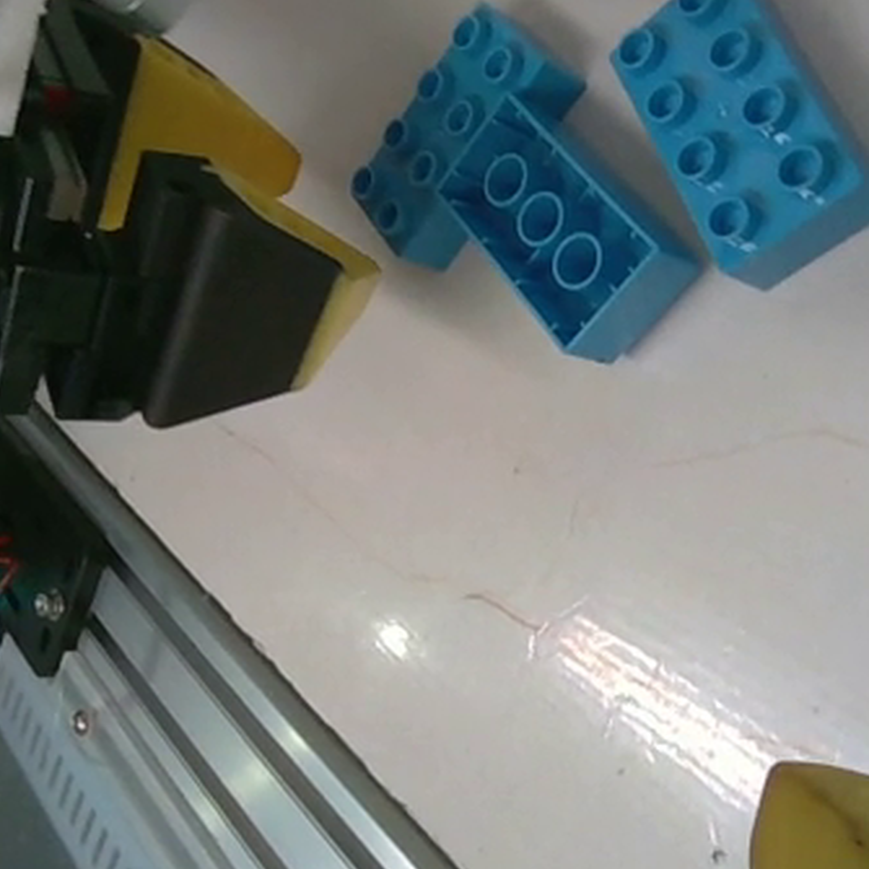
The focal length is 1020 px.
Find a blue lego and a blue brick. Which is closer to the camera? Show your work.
Blue lego: at (579, 247), depth ≈ 23.6 cm
Blue brick: at (776, 182), depth ≈ 19.8 cm
Compare the depths: 19.8 < 23.6
Closer: blue brick
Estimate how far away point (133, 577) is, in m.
0.406
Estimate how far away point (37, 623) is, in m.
0.439
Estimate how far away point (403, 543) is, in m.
0.296
